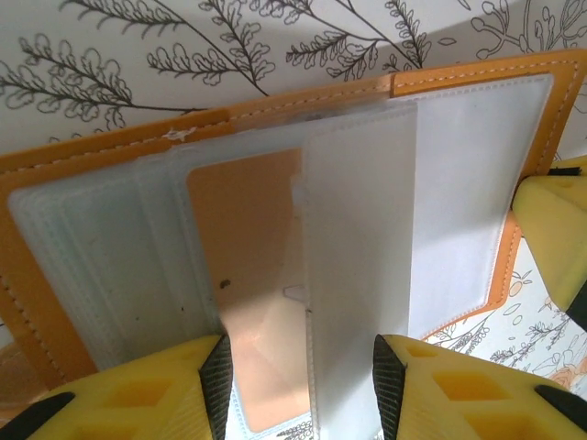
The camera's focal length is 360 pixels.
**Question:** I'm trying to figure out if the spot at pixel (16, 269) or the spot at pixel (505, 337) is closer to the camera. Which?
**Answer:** the spot at pixel (16, 269)

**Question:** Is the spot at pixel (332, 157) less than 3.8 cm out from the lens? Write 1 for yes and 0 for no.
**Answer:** 0

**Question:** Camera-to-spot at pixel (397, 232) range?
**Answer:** around 10.5 cm

